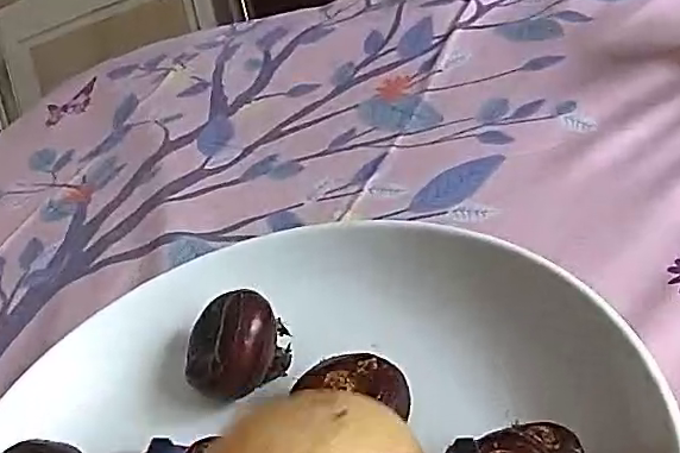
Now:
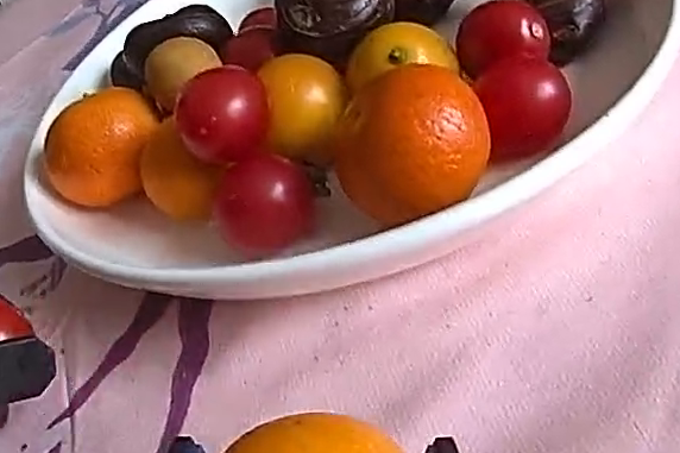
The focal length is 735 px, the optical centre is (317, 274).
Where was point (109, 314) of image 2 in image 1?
out of view
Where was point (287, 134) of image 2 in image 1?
out of view
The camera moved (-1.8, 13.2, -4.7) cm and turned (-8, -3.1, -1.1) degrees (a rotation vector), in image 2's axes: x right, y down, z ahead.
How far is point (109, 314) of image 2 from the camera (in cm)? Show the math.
Same point in image 1: out of view, so can't triangulate
Estimated depth ≈ 24.6 cm
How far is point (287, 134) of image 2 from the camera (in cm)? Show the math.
Same point in image 1: out of view, so can't triangulate
Estimated depth ≈ 22.6 cm
